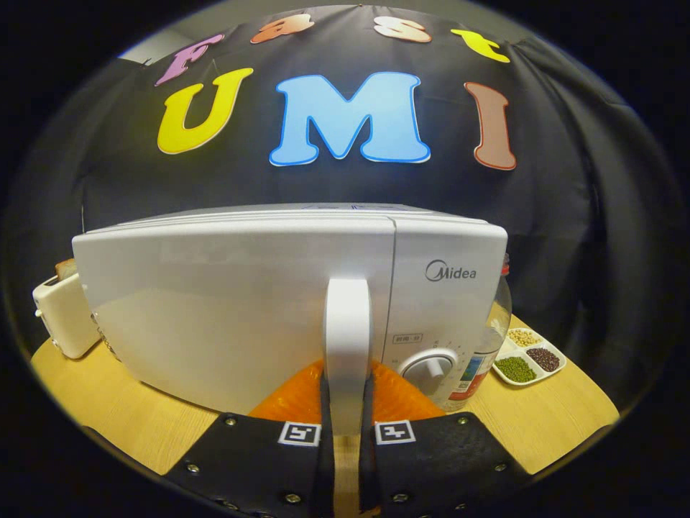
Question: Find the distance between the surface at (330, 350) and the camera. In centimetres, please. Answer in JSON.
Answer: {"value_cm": 9.4}

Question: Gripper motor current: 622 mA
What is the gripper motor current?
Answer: 622 mA

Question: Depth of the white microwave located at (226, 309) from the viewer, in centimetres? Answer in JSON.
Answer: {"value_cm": 11.6}

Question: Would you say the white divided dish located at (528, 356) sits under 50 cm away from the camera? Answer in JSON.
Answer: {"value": true}

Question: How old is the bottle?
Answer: Can't tell from the photo.

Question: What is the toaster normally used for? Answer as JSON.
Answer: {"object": "toaster", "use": "toasting bread"}

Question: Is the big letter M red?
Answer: No, the big letter M is blue.

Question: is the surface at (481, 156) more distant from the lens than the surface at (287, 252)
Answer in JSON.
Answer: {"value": true}

